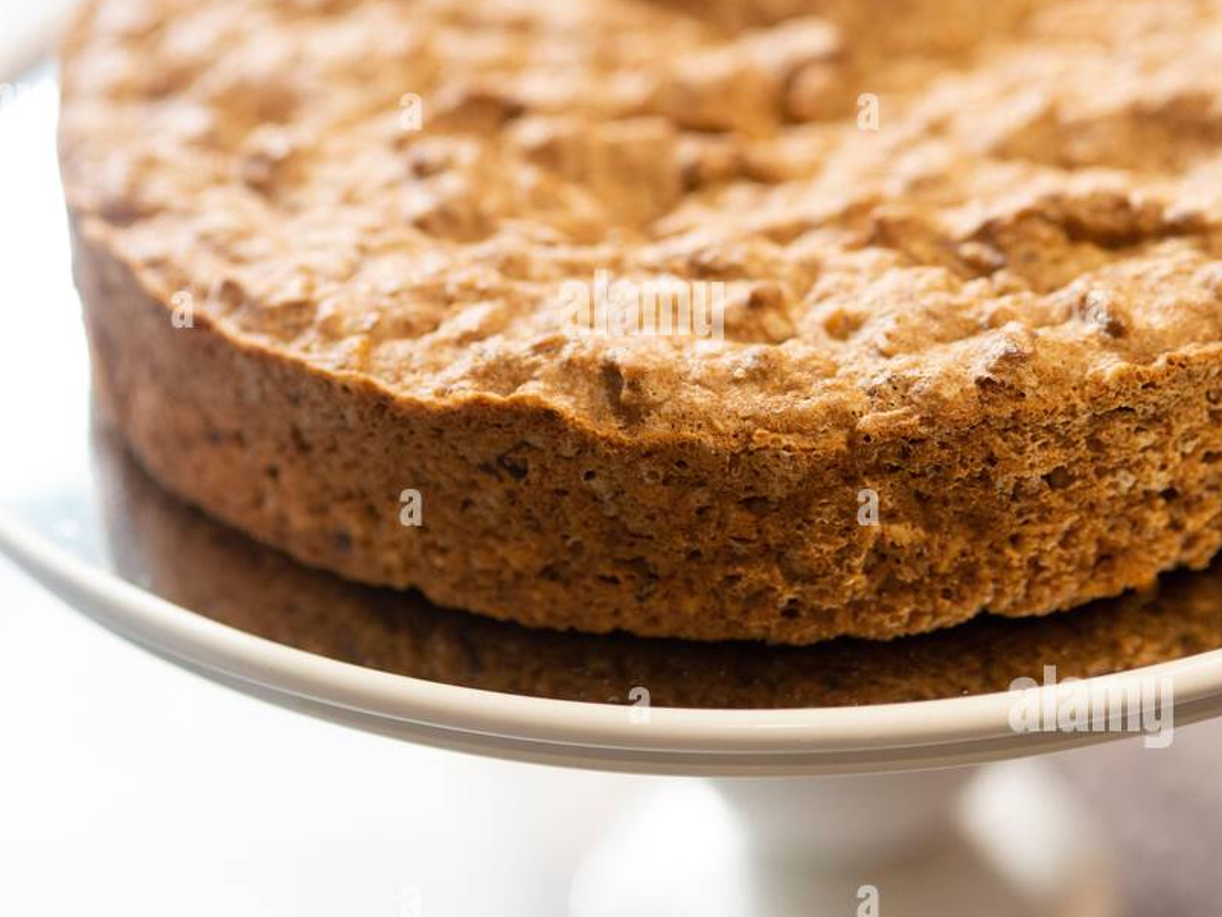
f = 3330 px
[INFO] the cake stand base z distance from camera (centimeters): 58.9
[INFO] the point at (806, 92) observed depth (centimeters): 52.2
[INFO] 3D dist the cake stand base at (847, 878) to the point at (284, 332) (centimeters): 17.3
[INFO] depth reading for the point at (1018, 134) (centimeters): 50.1
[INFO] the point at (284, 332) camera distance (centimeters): 47.3
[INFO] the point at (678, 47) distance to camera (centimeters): 53.8
